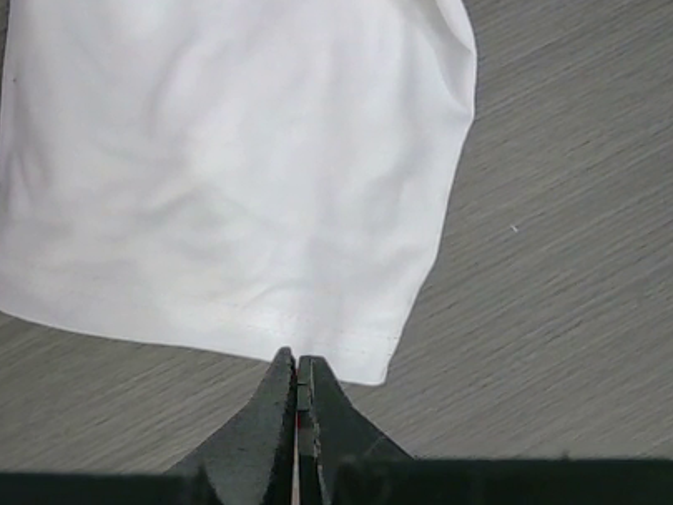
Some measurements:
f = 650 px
Out of the spot at (155,135) and the spot at (476,158), the one further from the camera is the spot at (476,158).
The z-distance from the camera to the shirt at pixel (231,117) is 21.9 cm.
The range from the camera to the spot at (512,117) is 25.9 cm.
The vector from the spot at (176,128) to the shirt at pixel (231,117) has a length of 1.9 cm.
Along the camera's viewing axis, the spot at (402,148) is 23.0 cm out.
The camera sees the spot at (334,273) at a depth of 23.0 cm.
The vector from the spot at (334,273) to the spot at (402,148) has a length of 4.9 cm.
Measured in 3D, the distance from the spot at (155,135) to the spot at (512,117) is 13.7 cm.
